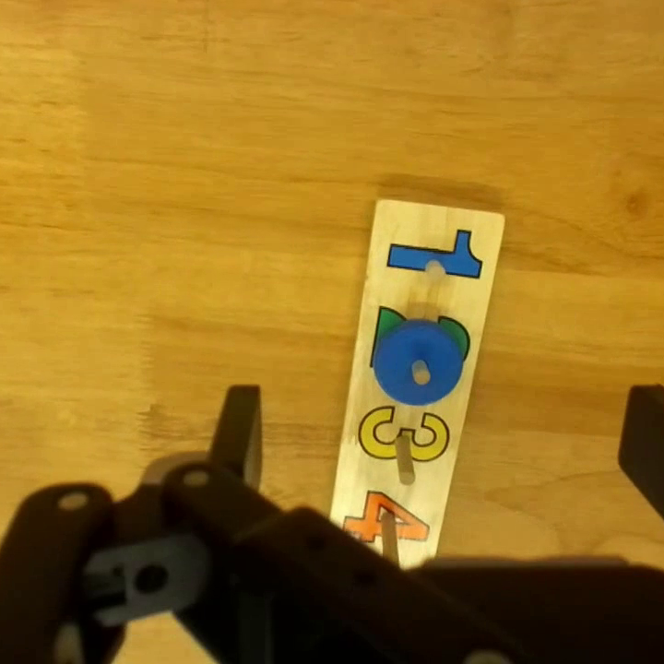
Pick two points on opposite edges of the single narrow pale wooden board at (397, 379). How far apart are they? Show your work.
Actual size ≈ 5.4 cm
Endpoints: (351, 370), (469, 393)
Apparent size = √((469 - 351)² + (393 - 370)²) = 120 px
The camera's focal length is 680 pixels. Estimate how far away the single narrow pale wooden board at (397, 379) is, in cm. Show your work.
Distance = focal length × actual size / apparent size = 680 × 5.4 / 120 = 30.6 cm
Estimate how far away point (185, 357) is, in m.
0.306
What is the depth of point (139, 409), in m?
0.315
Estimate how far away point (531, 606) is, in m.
0.088
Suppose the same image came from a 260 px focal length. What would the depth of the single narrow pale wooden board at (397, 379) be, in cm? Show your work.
Distance = focal length × actual size / apparent size = 260 × 5.4 / 120 = 11.7 cm
